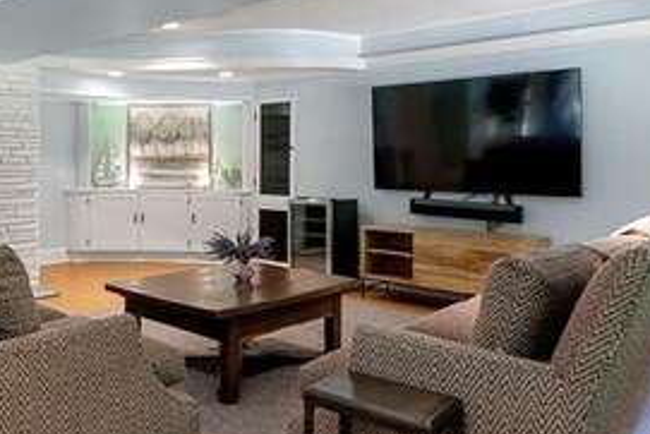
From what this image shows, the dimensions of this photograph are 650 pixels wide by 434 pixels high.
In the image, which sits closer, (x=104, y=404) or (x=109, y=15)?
(x=104, y=404)

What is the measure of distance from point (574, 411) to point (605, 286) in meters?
0.32

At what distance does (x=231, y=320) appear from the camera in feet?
10.4

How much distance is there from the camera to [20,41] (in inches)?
163

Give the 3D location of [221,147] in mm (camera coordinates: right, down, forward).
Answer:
(-1344, -886, 7930)

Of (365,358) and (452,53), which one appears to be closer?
(365,358)

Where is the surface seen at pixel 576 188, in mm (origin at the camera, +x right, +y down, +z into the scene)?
(1765, -238, 5250)

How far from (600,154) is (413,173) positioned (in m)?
1.40

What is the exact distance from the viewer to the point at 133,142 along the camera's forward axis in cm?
770

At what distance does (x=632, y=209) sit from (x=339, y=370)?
3.64 meters

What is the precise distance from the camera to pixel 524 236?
5.54 m

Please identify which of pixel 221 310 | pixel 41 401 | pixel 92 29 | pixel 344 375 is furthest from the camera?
pixel 92 29

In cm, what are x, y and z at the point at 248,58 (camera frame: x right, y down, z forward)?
(-74, -147, 580)

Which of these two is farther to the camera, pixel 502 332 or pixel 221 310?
pixel 221 310

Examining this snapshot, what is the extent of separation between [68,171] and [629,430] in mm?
6504

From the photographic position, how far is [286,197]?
725 centimetres

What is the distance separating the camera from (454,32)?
584 centimetres

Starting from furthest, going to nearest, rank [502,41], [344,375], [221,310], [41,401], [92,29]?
[502,41], [92,29], [221,310], [344,375], [41,401]

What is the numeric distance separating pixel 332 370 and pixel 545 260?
0.76 meters

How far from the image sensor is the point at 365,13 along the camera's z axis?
5.24m

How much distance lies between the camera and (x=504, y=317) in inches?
78.0

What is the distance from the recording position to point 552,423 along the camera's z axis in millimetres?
1828

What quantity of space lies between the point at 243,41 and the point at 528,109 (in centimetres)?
244
